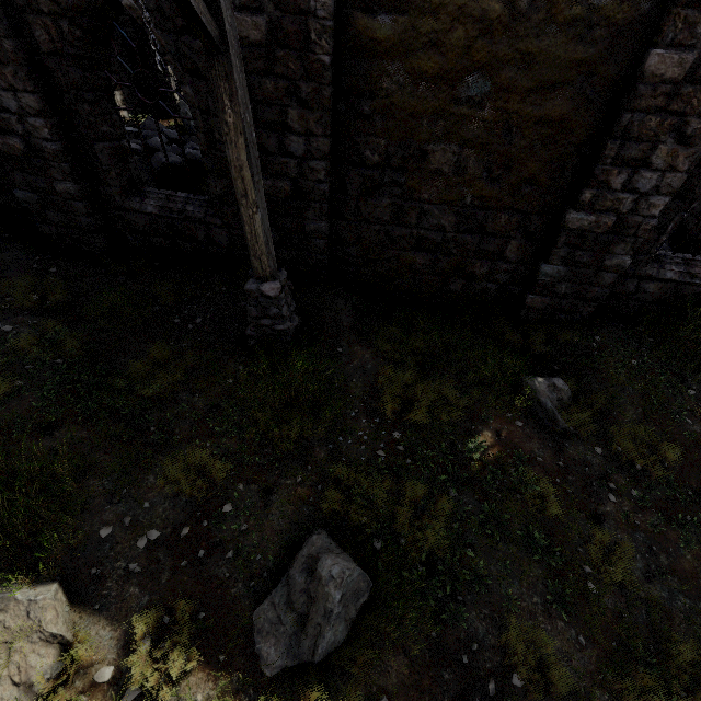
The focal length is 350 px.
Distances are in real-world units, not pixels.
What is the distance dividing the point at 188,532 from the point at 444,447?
3505 mm

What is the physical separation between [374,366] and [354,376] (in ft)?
1.24

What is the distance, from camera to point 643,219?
5.57 metres

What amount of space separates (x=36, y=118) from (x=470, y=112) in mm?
6926

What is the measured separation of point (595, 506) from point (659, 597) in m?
1.11

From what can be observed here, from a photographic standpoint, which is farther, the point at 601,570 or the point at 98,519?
the point at 601,570

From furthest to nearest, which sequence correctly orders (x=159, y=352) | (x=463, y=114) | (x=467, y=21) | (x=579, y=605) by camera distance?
(x=159, y=352)
(x=463, y=114)
(x=467, y=21)
(x=579, y=605)

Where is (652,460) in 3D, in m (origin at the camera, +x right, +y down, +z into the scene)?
(4.61, 1.68, 5.36)

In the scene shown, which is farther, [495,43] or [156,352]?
[156,352]

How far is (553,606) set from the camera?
3.95 m

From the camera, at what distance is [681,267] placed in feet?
21.1

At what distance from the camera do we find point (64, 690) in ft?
8.70

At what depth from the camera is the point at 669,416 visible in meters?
5.68

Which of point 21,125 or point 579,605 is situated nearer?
point 579,605

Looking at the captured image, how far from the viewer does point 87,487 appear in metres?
3.70

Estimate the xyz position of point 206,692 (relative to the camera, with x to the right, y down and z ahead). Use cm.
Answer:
(-123, 291, 298)

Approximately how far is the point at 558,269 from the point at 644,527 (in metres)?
4.18

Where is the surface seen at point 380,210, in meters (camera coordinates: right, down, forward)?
(0.55, -2.54, 6.38)

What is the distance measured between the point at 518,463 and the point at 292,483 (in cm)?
328

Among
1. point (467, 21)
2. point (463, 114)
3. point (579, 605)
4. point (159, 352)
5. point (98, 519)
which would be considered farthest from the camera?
point (159, 352)

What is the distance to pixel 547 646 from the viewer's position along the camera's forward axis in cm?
373

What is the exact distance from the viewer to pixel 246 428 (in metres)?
4.94

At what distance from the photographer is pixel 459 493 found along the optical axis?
4848 mm
